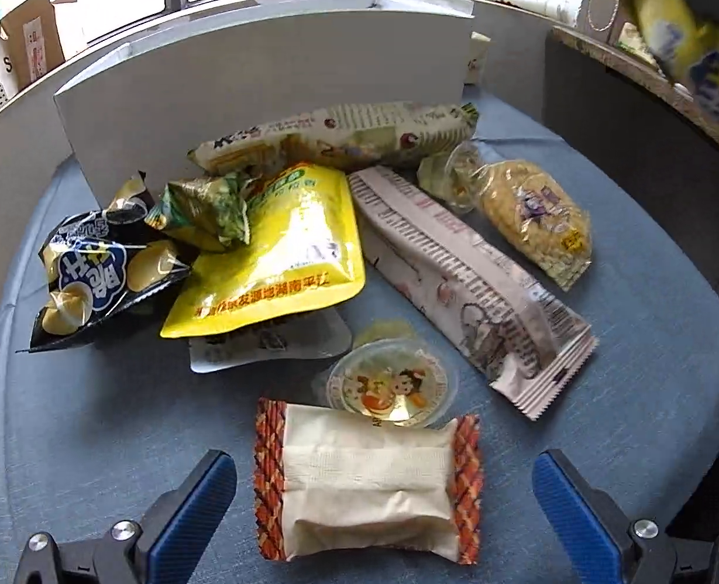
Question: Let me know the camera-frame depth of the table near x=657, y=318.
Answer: Somewhere near 176 millimetres.

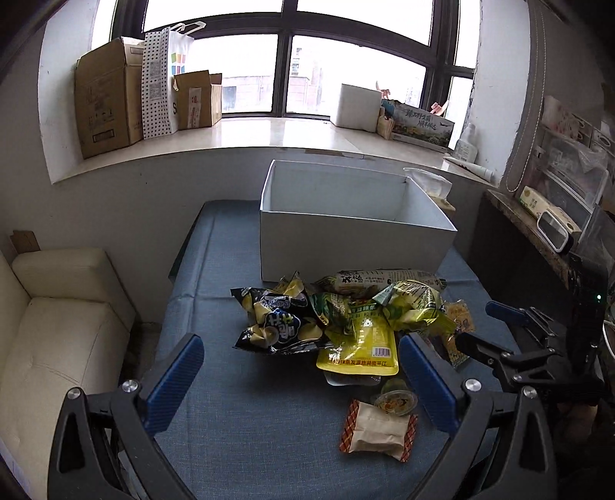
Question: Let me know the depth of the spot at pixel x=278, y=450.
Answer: Somewhere near 183 millimetres.

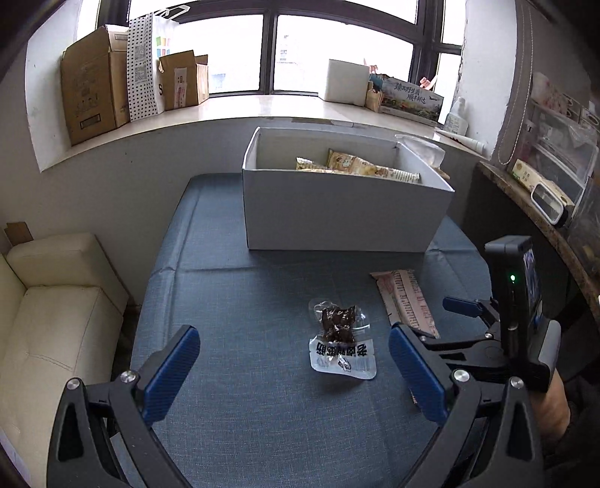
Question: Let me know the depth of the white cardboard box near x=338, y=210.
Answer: Somewhere near 274 millimetres.

